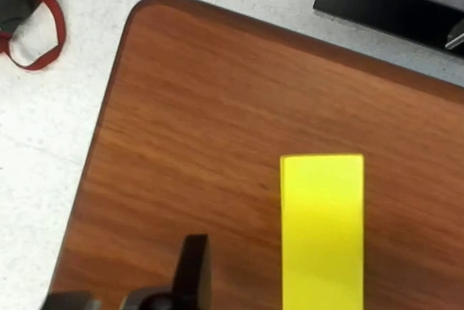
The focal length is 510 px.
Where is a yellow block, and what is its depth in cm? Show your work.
Pixel: (322, 178)
Opposite edges: (282, 237), (362, 237)
Size in pixels = 362 − 282 = 80 px
Physical size ≈ 2.8 cm
Distance from the camera = focal length × physical size / size in pixels = 510 × 2.8 / 80 = 17.9 cm
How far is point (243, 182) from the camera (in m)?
0.197
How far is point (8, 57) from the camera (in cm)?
100.4
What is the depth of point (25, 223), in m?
1.046
